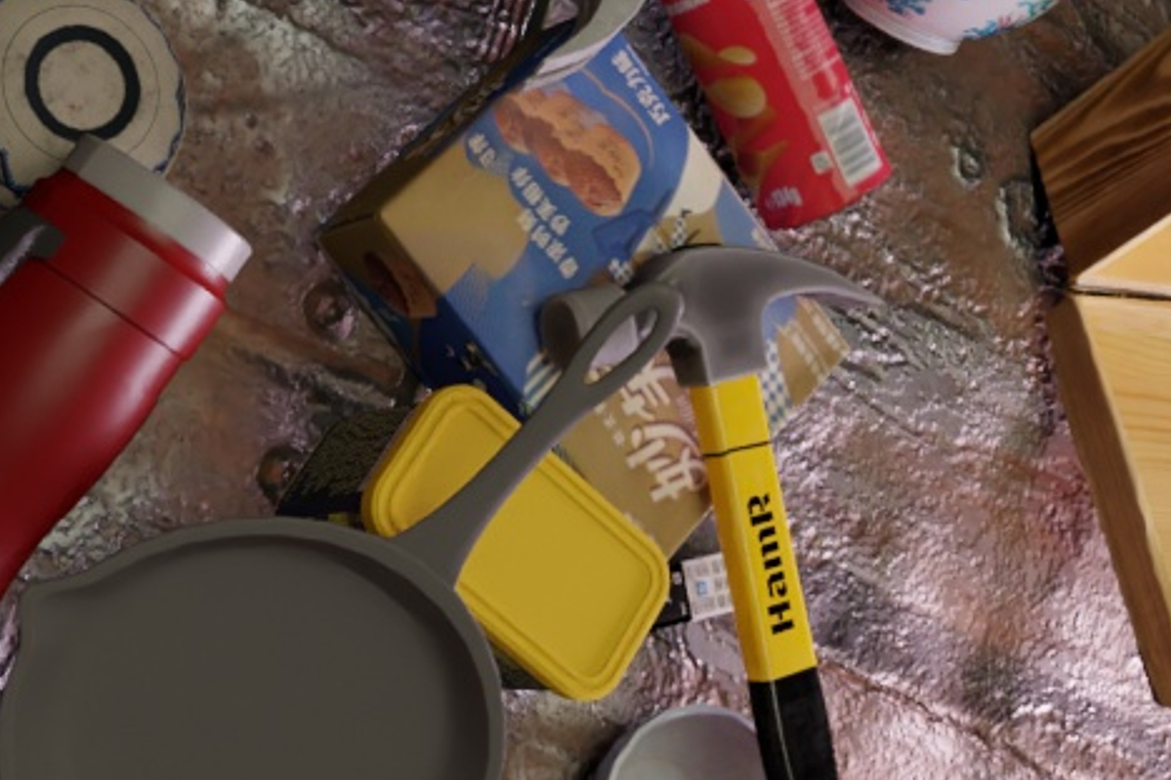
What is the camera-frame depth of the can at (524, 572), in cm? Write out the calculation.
Edge pixels: (337, 420), (638, 652)
Actual size across the line of sight ≈ 15.9 cm
Size in pixels = sqrt((638 - 337)^2 + (652 - 420)^2) = 380 px
Focal length ≈ 2300 px
Distance = focal length * actual size / size in pixels = 2300 * 15.9 / 380 = 96.2 cm
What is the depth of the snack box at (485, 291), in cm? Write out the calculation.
Edge pixels: (392, 164), (680, 548)
Actual size across the line of sight ≈ 21.6 cm
Size in pixels = sqrt((680 - 392)^2 + (548 - 164)^2) = 480 px
Distance = focal length * actual size / size in pixels = 2300 * 21.6 / 480 = 103.5 cm
